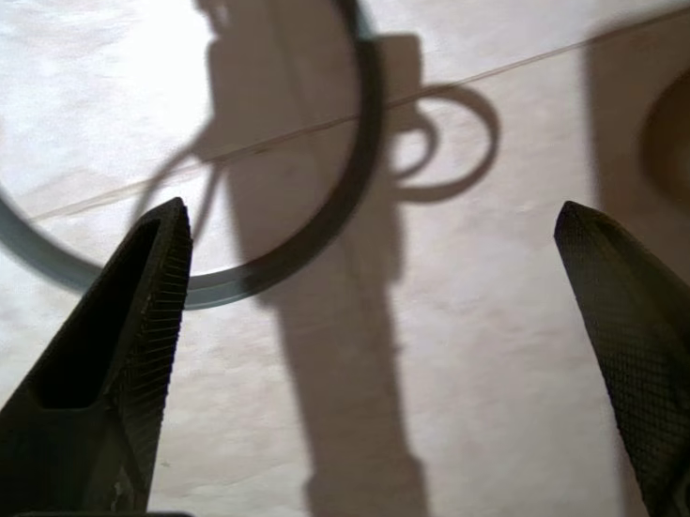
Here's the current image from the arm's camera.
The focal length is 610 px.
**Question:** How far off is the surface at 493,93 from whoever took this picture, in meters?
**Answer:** 0.384 meters

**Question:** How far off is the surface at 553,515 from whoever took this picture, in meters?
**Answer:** 0.587 meters

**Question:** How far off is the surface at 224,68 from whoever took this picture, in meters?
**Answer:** 0.350 meters

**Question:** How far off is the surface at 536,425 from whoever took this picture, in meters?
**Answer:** 0.528 meters

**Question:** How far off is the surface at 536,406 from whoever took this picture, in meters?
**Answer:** 0.518 meters

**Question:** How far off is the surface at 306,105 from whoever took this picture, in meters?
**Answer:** 0.368 meters

